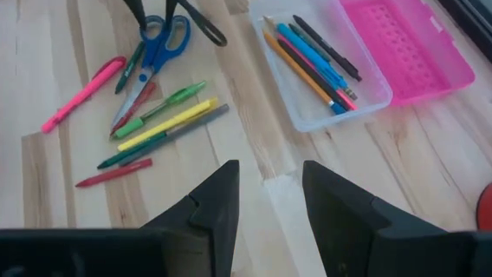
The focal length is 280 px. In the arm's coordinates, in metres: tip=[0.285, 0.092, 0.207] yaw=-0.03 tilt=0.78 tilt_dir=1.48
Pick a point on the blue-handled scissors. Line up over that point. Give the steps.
Blue-handled scissors: pixel (162, 51)
Going straight down, the gripper lands at: (242, 220)
Gap right in the picture ≈ -0.116 m
Gap up in the picture ≈ 0.226 m
Picture right, in the arm's axes = (cos(yaw), sin(yaw)) = (cos(-0.03), sin(-0.03)) = (1.000, -0.030)
Picture up, in the arm's axes = (-sin(yaw), cos(yaw)) = (0.030, 1.000)
Move = gap right × picture right + gap up × picture up = -0.116 × (1.000, -0.030) + 0.226 × (0.030, 1.000) = (-0.109, 0.229) m
Target = tip + move = (0.285, 0.092) + (-0.109, 0.229) = (0.176, 0.321) m
Length of the move = √((-0.109)² + 0.229²) = 0.254 m
Already lined up (within 0.02 m)? 0.254 ≥ 0.02, so no
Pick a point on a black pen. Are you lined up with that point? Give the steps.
Black pen: pixel (341, 60)
Going straight down, the gripper lands at: (242, 220)
Gap right in the picture ≈ 0.139 m
Gap up in the picture ≈ 0.214 m
Picture right, in the arm's axes = (cos(yaw), sin(yaw)) = (cos(-0.03), sin(-0.03)) = (1.000, -0.030)
Picture up, in the arm's axes = (-sin(yaw), cos(yaw)) = (0.030, 1.000)
Move = gap right × picture right + gap up × picture up = 0.139 × (1.000, -0.030) + 0.214 × (0.030, 1.000) = (0.145, 0.210) m
Target = tip + move = (0.285, 0.092) + (0.145, 0.210) = (0.430, 0.302) m
Length of the move = √(0.145² + 0.210²) = 0.255 m
Lined up (within 0.02 m)? 0.255 ≥ 0.02, so no
